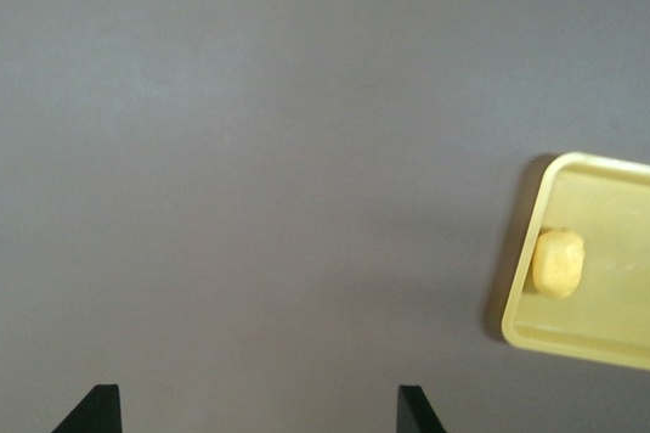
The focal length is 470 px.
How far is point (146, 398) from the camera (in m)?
0.680
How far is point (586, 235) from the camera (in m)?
0.605
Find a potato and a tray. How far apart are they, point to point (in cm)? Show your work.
Potato: pixel (559, 262), depth ≈ 57.1 cm
Tray: pixel (615, 305), depth ≈ 62.2 cm
Difference across the image ≈ 12.1 cm
Depth difference = 62.2 − 57.1 = 5.1 cm
Total distance = √(difference across the image² + depth difference²) = √(12.1² + 5.1²) = 13.1 cm
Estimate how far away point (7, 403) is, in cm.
69.0
